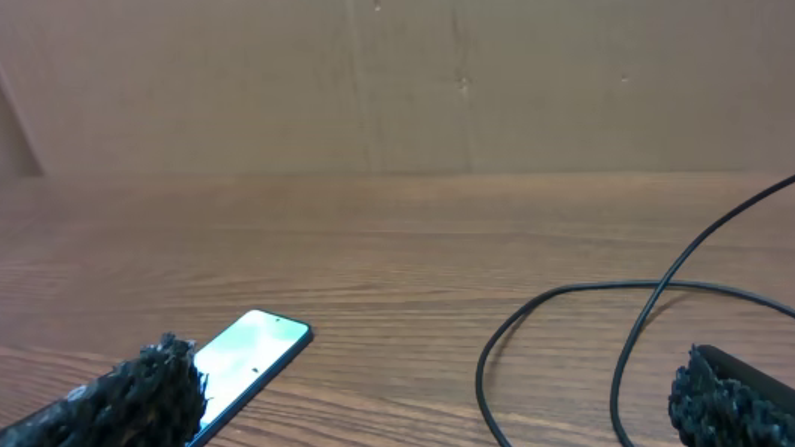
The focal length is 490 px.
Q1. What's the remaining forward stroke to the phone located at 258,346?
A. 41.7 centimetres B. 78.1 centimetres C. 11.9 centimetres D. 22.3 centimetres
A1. D. 22.3 centimetres

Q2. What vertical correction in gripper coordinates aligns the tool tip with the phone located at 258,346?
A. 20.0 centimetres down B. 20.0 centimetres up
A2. A. 20.0 centimetres down

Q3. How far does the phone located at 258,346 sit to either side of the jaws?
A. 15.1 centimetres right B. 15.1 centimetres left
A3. B. 15.1 centimetres left

